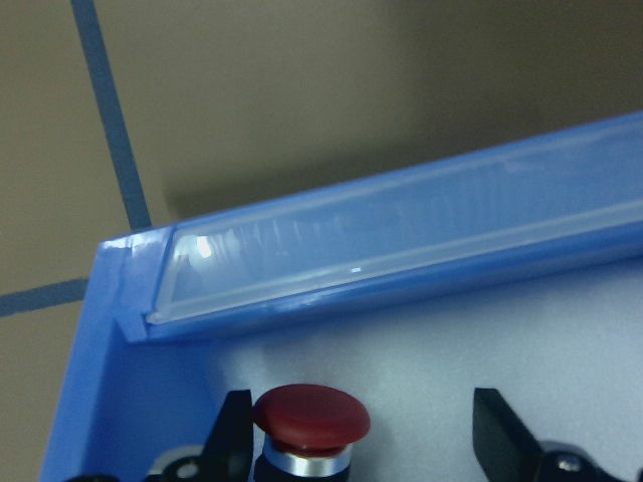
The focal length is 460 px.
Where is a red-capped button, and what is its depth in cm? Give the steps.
Pixel: (311, 419)
Endpoints: (255, 419), (369, 419)
Size in the image = 369 − 255 = 114 px
Physical size ≈ 3.6 cm
Depth = focal length × physical size ÷ size in the image = 460 × 3.6 ÷ 114 = 14.5 cm
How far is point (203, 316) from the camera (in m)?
0.135
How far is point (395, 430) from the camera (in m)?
0.177
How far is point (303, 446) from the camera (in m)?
0.136
